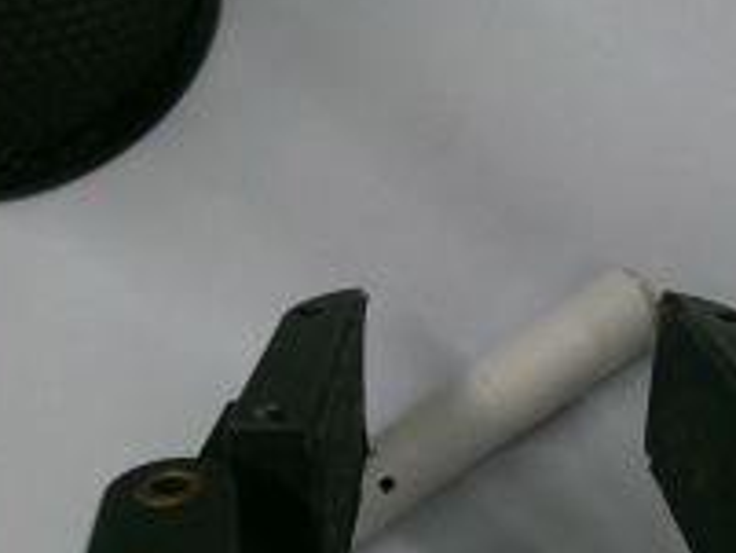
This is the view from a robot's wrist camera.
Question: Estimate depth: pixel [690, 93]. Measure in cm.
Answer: 13.8

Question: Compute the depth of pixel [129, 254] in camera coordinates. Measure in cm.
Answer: 14.4

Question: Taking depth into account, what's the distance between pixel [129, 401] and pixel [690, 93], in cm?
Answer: 11.0

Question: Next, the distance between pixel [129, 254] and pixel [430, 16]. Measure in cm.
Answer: 7.1

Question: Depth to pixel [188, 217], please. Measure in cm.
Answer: 14.5

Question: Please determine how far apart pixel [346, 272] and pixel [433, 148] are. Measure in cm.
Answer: 2.8

